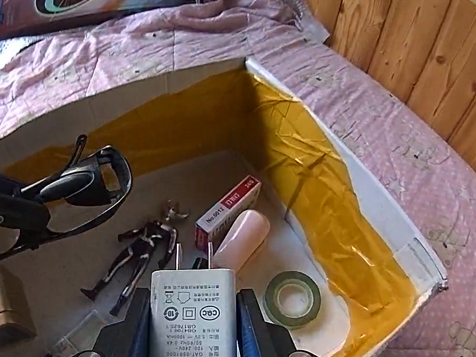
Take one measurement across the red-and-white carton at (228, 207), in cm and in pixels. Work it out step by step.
Real span ≈ 7.7 cm
Opposite edges: (197, 247), (253, 177)
Span in pixels = sqrt((253 - 197)^2 + (247 - 177)^2) = 90 px
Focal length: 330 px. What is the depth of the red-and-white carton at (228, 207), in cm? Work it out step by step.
Depth = focal length * real span / span in pixels = 330 * 7.7 / 90 = 28.2 cm
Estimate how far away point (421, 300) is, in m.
0.141
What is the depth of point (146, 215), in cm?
29.6
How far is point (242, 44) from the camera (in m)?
0.468
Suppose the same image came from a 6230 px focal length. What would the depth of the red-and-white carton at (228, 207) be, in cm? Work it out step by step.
Depth = focal length * real span / span in pixels = 6230 * 7.7 / 90 = 533.0 cm
